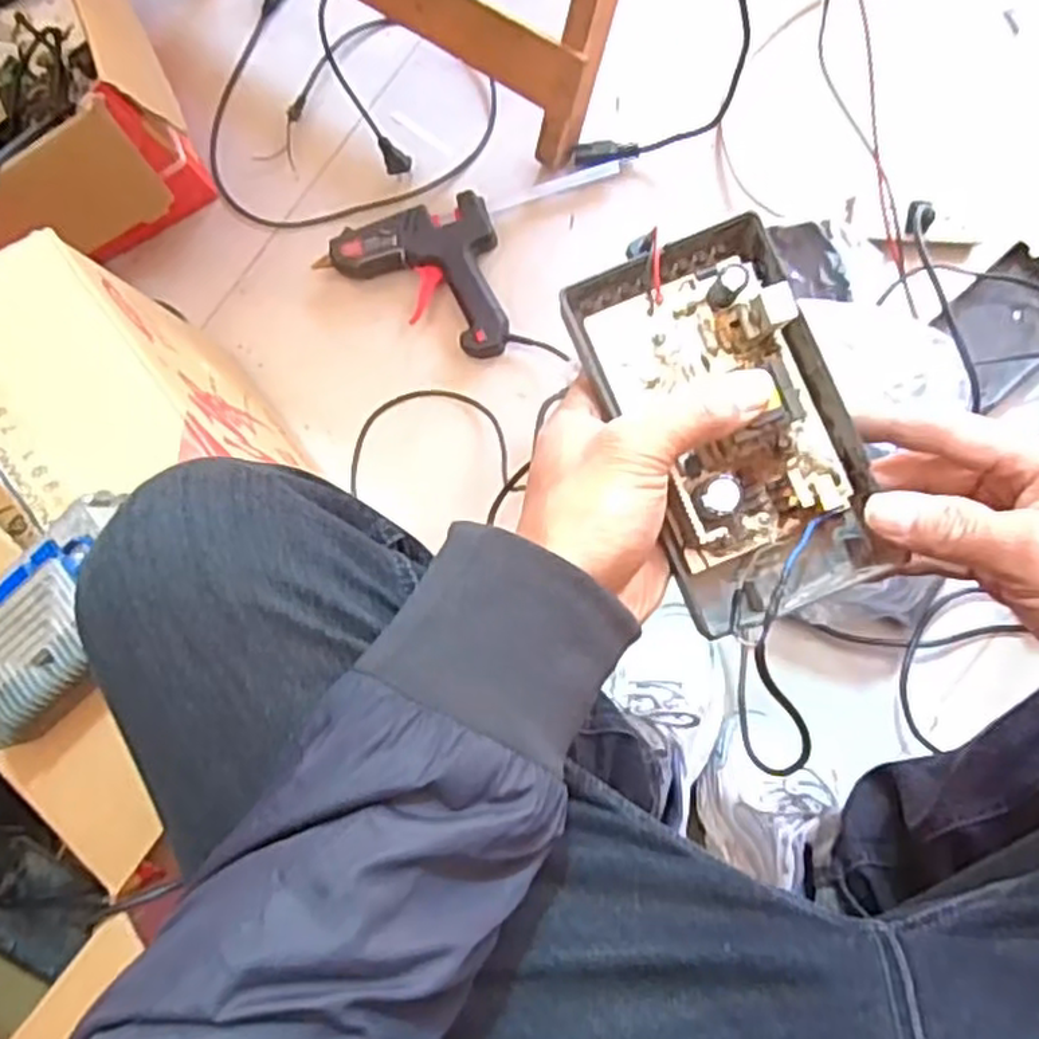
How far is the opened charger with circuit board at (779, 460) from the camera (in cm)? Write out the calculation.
Opposite edges: (656, 251), (812, 605)
True size ≈ 17.0 cm
Size in the image = sqrt((812 - 656)^2 + (605 - 251)^2) = 387 px
Focal length ≈ 860 px
Depth = focal length * true size / size in the image = 860 * 17.0 / 387 = 37.8 cm
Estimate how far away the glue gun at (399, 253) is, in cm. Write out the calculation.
Opposite edges: (328, 246), (496, 246)
True size ≈ 16.5 cm
Size in the image = 496 - 328 = 168 px
Depth = focal length * true size / size in the image = 860 * 16.5 / 168 = 84.5 cm
